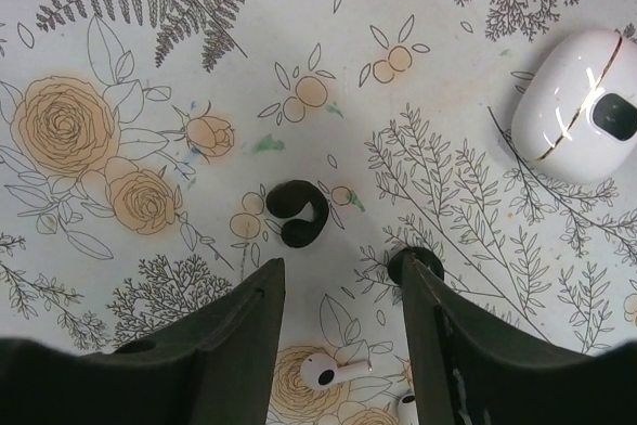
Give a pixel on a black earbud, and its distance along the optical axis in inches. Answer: x=293, y=210, 6.8 inches
